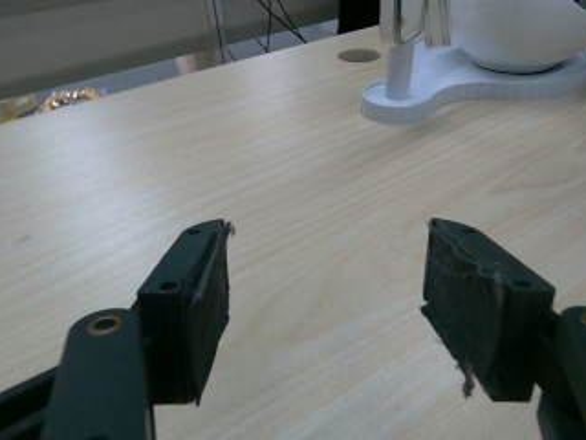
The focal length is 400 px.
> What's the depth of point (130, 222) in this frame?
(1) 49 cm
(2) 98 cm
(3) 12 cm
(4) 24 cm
(4) 24 cm
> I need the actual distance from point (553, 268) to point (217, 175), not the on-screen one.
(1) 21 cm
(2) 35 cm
(1) 21 cm
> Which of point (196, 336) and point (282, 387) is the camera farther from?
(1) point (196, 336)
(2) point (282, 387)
(2) point (282, 387)
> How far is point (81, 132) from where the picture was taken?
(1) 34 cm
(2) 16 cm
(1) 34 cm
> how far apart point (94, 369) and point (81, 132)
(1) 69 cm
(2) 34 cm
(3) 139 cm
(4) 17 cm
(2) 34 cm
